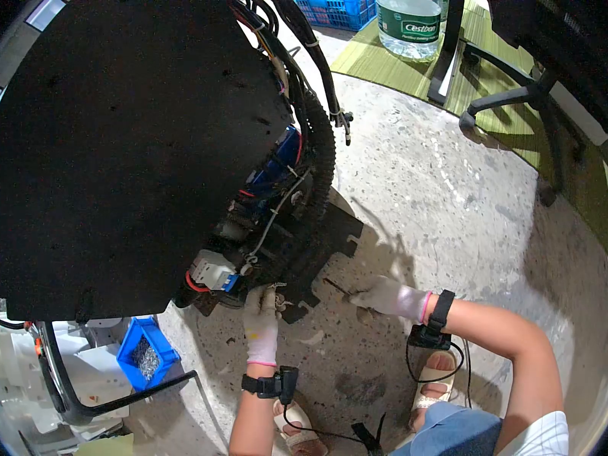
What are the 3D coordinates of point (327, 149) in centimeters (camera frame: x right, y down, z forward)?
(4.1, -13.7, 39.5)

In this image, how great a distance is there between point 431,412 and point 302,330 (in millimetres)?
367

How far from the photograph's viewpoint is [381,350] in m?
0.487

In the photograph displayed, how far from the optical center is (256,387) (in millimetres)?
291

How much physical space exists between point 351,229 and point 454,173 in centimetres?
35.3

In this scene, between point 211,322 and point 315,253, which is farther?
point 211,322

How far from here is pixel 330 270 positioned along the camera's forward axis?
55.9 cm

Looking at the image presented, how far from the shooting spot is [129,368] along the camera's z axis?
23.60 inches

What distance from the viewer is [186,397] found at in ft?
1.897

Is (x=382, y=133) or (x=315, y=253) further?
(x=382, y=133)

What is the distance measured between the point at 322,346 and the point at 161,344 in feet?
1.773

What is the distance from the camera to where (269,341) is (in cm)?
34.3

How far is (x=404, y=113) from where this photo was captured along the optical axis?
0.593m

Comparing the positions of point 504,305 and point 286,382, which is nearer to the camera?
point 286,382

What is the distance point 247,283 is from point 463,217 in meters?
0.542

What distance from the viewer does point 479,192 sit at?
0.500m

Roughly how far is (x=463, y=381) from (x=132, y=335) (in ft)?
3.519

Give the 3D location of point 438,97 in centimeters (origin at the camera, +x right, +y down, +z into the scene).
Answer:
(41.3, -40.5, 55.4)

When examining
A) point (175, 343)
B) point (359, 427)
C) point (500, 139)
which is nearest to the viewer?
point (359, 427)

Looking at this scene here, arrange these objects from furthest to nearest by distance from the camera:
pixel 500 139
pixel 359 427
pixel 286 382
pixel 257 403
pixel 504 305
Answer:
pixel 500 139 → pixel 504 305 → pixel 359 427 → pixel 286 382 → pixel 257 403

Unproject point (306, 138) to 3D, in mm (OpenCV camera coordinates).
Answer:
(5, -154, 383)

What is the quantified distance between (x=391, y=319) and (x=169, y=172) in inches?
21.75

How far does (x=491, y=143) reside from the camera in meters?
0.511
